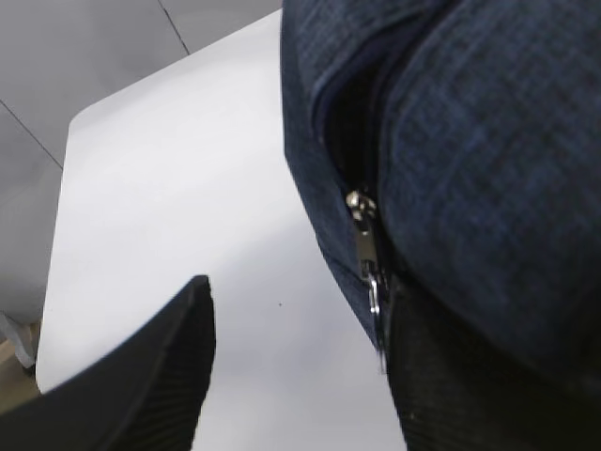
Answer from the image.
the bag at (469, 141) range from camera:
7 cm
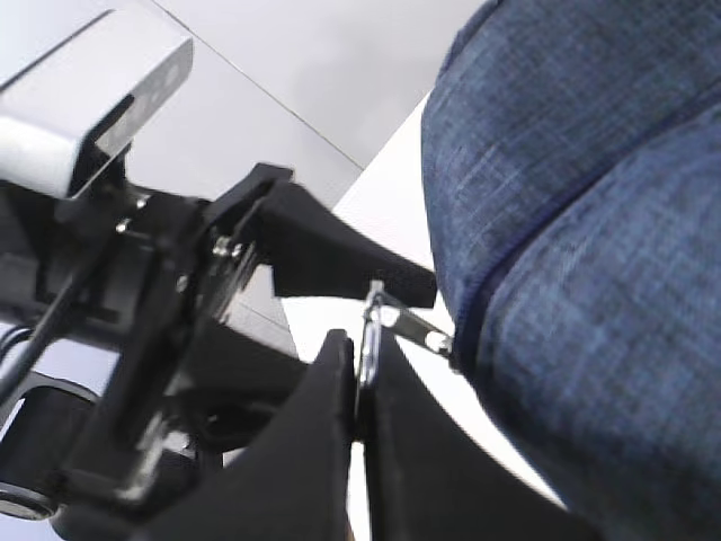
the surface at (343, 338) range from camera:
11 cm
